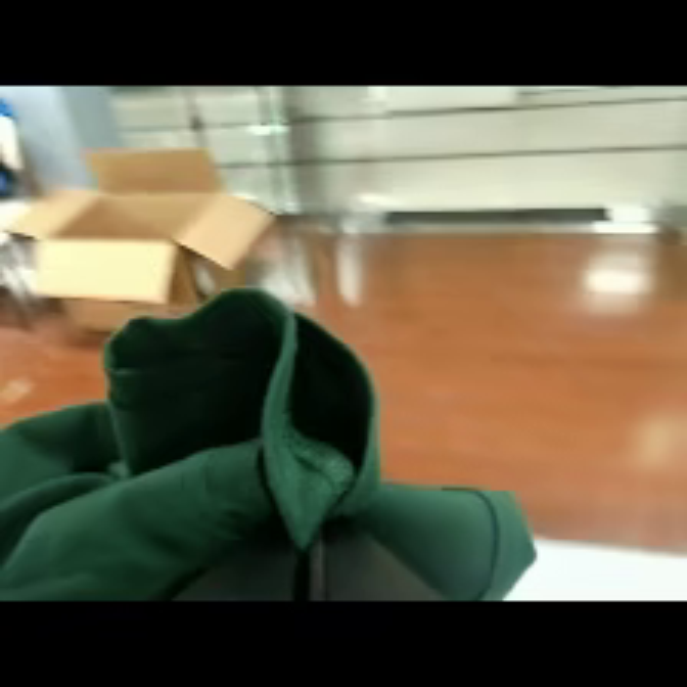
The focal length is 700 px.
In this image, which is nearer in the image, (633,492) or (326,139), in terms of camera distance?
(633,492)

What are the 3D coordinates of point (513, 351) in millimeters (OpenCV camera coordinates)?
(578, -84, 1885)

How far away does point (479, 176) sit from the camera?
91.99 inches

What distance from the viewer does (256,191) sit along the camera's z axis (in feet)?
8.776

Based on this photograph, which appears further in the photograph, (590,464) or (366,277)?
(366,277)

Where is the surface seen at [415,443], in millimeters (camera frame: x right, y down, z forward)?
(280, 145, 1678)

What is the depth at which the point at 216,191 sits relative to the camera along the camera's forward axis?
2.423m

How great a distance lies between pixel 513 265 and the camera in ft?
7.259

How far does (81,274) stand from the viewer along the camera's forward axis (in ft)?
7.686

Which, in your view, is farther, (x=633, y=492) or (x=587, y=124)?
(x=587, y=124)

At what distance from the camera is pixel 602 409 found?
166.8cm

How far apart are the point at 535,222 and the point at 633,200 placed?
300mm

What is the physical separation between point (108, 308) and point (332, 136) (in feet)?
3.194

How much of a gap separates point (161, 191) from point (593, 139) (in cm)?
142.0

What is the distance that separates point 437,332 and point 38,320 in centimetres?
149.9

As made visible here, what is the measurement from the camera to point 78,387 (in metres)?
2.272

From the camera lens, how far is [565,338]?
189.2 centimetres

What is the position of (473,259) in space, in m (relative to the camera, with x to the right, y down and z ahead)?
(0.568, -0.398, 2.272)

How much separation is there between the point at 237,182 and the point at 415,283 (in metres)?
0.877

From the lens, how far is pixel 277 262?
7.979 feet

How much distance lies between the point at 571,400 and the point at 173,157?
1.497 meters
